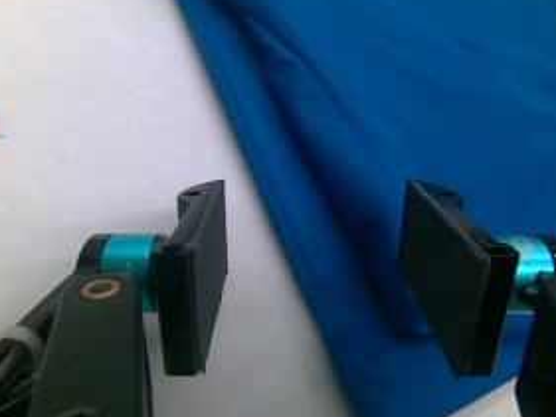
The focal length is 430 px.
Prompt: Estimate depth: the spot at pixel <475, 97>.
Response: roughly 18.3 cm

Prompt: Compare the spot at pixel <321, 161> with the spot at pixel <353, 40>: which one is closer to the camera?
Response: the spot at pixel <321, 161>

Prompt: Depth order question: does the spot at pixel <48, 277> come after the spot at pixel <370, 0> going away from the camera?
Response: no

